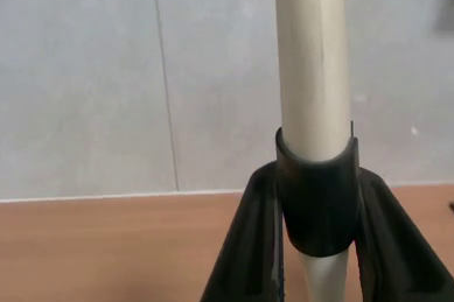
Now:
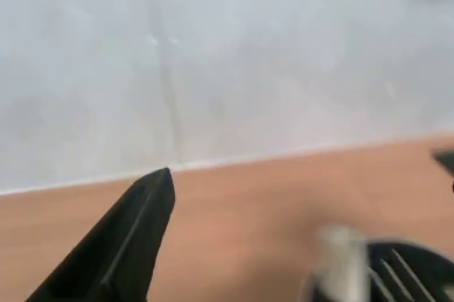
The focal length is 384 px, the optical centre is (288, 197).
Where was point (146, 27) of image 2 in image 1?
[149, 46]
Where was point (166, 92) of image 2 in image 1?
[166, 115]
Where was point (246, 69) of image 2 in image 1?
[253, 97]
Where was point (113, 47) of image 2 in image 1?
[114, 64]
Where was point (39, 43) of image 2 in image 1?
[37, 55]
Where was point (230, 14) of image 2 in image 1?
[239, 39]
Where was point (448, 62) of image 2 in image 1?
out of view
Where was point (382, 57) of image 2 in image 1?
[401, 96]
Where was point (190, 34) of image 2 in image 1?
[196, 56]
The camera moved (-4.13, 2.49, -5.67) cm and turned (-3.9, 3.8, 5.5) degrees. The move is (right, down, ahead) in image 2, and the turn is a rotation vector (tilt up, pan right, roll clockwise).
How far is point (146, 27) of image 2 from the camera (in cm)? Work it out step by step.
Match in image 1: (149, 46)
Lens distortion: small
With the camera's turn undone = (149, 46) rotated by (3.9, -3.8, -5.5) degrees = (99, 26)
Shift in x = 99 − 146 = -47 px
Pixels from centre = 99 − 288 = -189 px
Depth = (focal length × move right − pixels from centre × move ahead) ÷ shift = (384 × (-4.13) − (-189) × (-5.67)) ÷ (-47) = (-1585.92 − 1071.63) ÷ (-47) = -2657.55 ÷ (-47) = 56.5 cm
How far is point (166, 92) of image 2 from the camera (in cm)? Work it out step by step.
Match in image 1: (166, 115)
Lens distortion: small
With the camera's turn undone = (166, 115) rotated by (3.9, -3.8, -5.5) degrees = (126, 99)
Shift in x = 126 − 166 = -40 px
Pixels from centre = 126 − 288 = -162 px
Depth = (focal length × move right − pixels from centre × move ahead) ÷ shift = (384 × (-4.13) − (-162) × (-5.67)) ÷ (-40) = (-1585.92 − 918.54) ÷ (-40) = -2504.46 ÷ (-40) = 62.6 cm
